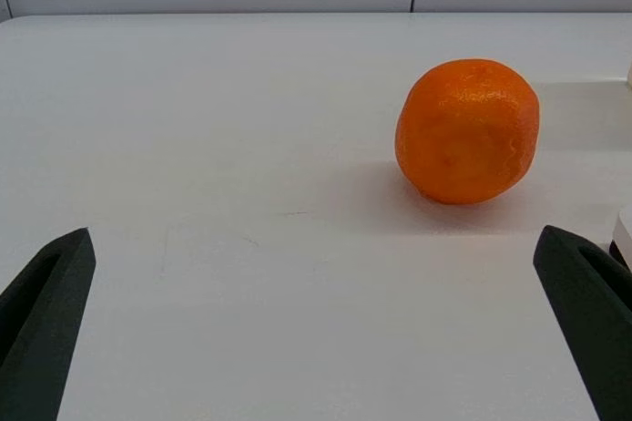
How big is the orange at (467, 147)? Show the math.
True size ≈ 7.5 cm
Endpoints: (467, 59), (467, 203)
Apparent size = 203 - 59 = 144 px
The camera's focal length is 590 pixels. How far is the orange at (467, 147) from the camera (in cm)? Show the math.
Distance = focal length · true size / apparent size = 590 · 7.5 / 144 = 30.7 cm
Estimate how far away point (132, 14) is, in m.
0.589
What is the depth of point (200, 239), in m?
0.316
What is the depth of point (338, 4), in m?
0.587
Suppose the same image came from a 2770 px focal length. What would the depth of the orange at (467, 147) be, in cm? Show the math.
Distance = focal length · true size / apparent size = 2770 · 7.5 / 144 = 144.3 cm
